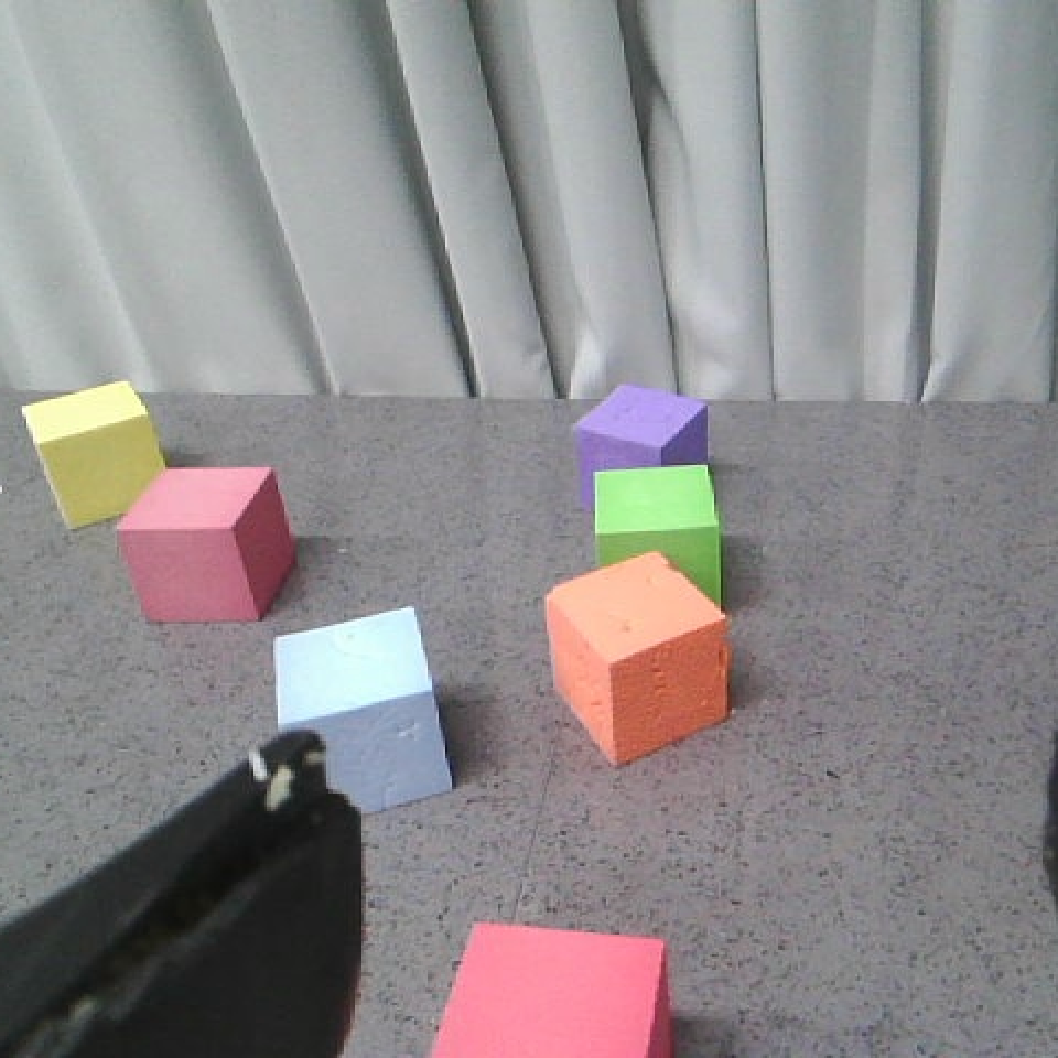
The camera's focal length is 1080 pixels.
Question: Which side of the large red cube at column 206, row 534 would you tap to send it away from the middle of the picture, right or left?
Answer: right

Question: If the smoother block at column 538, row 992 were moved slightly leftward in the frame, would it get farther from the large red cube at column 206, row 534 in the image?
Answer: no

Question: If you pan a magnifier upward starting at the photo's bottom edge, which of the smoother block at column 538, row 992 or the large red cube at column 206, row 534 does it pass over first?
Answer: the smoother block

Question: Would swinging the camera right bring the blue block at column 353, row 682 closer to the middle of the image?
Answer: no

